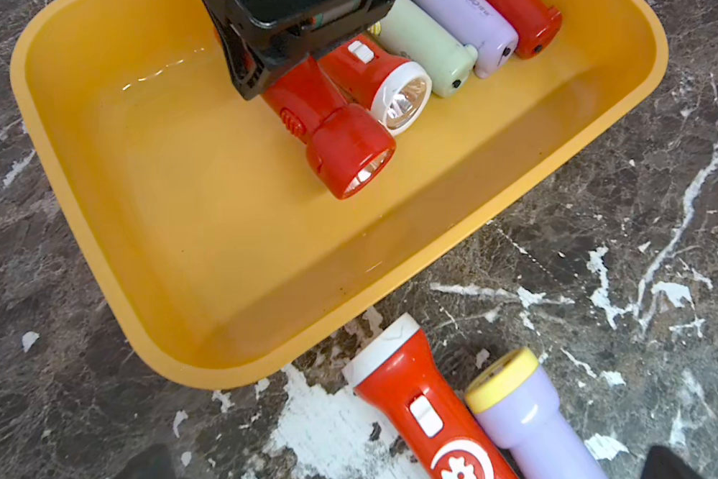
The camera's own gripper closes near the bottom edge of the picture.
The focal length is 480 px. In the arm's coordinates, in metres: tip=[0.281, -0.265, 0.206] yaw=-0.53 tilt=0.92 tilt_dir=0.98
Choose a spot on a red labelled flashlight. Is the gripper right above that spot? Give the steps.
Red labelled flashlight: at (441, 439)
Where the gripper would land: (384, 449)
Offset right in the image ≈ 0.027 m
Offset up in the image ≈ 0.005 m
Image right, in the arm's axes = (cos(yaw), sin(yaw)) = (cos(-0.53), sin(-0.53)) = (0.863, -0.506)
Image up, in the arm's axes = (-sin(yaw), cos(yaw)) = (0.506, 0.863)
Move = offset right × image right + offset up × image up = 0.027 × (0.863, -0.506) + 0.005 × (0.506, 0.863) = (0.026, -0.009) m
Target = tip + move = (0.281, -0.265) + (0.026, -0.009) = (0.307, -0.274) m
Length of the move = √(0.026² + (-0.009)²) = 0.028 m
Lined up (within 0.02 m)? 0.028 ≥ 0.02, so no
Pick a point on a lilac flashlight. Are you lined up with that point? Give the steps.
Lilac flashlight: at (567, 468)
Where the gripper would land: (384, 449)
Offset right in the image ≈ 0.092 m
Offset up in the image ≈ -0.008 m
Image right, in the arm's axes = (cos(yaw), sin(yaw)) = (cos(-0.53), sin(-0.53)) = (0.863, -0.506)
Image up, in the arm's axes = (-sin(yaw), cos(yaw)) = (0.506, 0.863)
Move = offset right × image right + offset up × image up = 0.092 × (0.863, -0.506) + (-0.008) × (0.506, 0.863) = (0.075, -0.053) m
Target = tip + move = (0.281, -0.265) + (0.075, -0.053) = (0.356, -0.318) m
Length of the move = √(0.075² + (-0.053)²) = 0.092 m
Lined up (within 0.02 m)? 0.092 ≥ 0.02, so no
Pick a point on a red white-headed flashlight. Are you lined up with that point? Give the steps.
Red white-headed flashlight: at (380, 80)
Where the gripper would land: (384, 449)
Offset right in the image ≈ -0.008 m
Offset up in the image ≈ 0.194 m
Image right, in the arm's axes = (cos(yaw), sin(yaw)) = (cos(-0.53), sin(-0.53)) = (0.863, -0.506)
Image up, in the arm's axes = (-sin(yaw), cos(yaw)) = (0.506, 0.863)
Move = offset right × image right + offset up × image up = -0.008 × (0.863, -0.506) + 0.194 × (0.506, 0.863) = (0.091, 0.171) m
Target = tip + move = (0.281, -0.265) + (0.091, 0.171) = (0.372, -0.094) m
Length of the move = √(0.091² + 0.171²) = 0.194 m
Lined up (within 0.02 m)? 0.194 ≥ 0.02, so no
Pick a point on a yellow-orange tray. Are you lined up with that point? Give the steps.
Yellow-orange tray: at (193, 213)
Where the gripper would land: (384, 449)
Offset right in the image ≈ -0.126 m
Offset up in the image ≈ 0.129 m
Image right, in the arm's axes = (cos(yaw), sin(yaw)) = (cos(-0.53), sin(-0.53)) = (0.863, -0.506)
Image up, in the arm's axes = (-sin(yaw), cos(yaw)) = (0.506, 0.863)
Move = offset right × image right + offset up × image up = -0.126 × (0.863, -0.506) + 0.129 × (0.506, 0.863) = (-0.043, 0.175) m
Target = tip + move = (0.281, -0.265) + (-0.043, 0.175) = (0.238, -0.090) m
Length of the move = √((-0.043)² + 0.175²) = 0.180 m
Lined up (within 0.02 m)? 0.180 ≥ 0.02, so no
